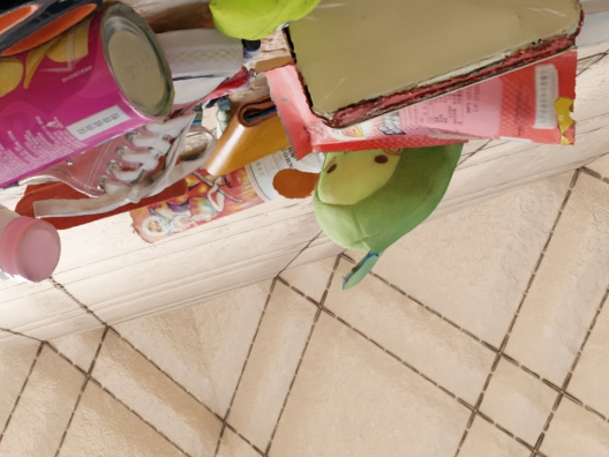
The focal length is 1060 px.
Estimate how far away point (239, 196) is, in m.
1.01
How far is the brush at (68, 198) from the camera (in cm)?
89.7
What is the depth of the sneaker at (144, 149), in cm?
70.7
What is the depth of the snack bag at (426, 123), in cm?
73.4
